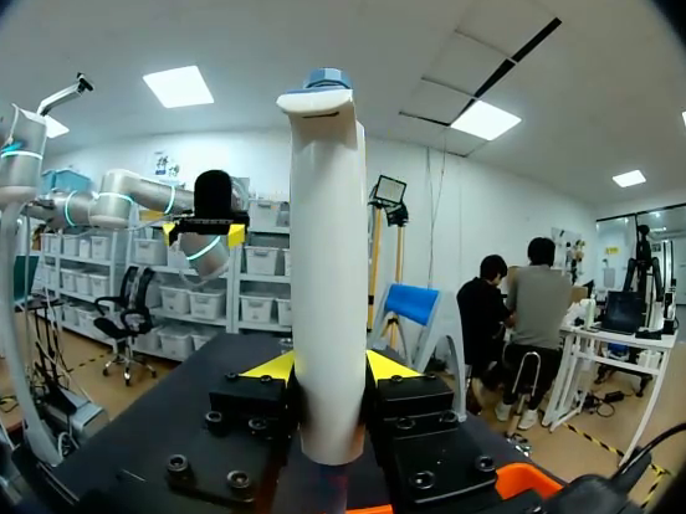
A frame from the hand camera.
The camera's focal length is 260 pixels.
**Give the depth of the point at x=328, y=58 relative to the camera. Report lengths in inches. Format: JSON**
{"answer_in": 63.1}

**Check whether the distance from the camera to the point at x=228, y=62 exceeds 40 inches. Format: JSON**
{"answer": true}

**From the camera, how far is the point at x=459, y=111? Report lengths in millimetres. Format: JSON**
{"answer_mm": 2114}

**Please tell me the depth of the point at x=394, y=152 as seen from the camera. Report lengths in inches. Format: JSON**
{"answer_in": 115.4}

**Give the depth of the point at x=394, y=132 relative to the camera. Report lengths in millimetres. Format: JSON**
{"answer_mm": 2735}

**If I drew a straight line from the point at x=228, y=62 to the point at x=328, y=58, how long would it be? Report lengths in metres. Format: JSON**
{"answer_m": 0.826}

